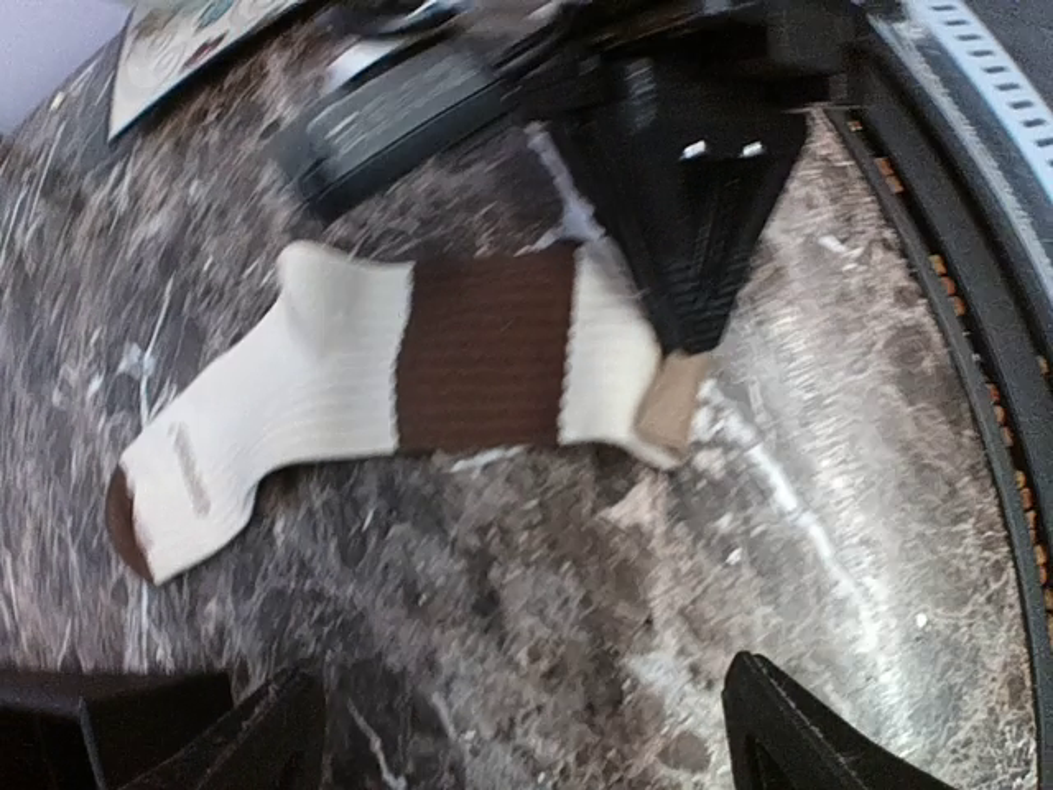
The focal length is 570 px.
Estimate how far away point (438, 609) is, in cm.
18.2
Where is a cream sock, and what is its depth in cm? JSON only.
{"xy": [329, 385], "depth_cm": 21.1}
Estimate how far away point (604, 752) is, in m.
0.158
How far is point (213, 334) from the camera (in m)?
0.235
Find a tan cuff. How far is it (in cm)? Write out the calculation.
Location: (667, 404)
Endpoints: (658, 445), (683, 354)
Apparent span = √((683 - 658)² + (445 - 354)²) = 94 px
Physical span ≈ 2.9 cm
Distance = focal length × physical span / apparent span = 570 × 2.9 / 94 = 17.6 cm
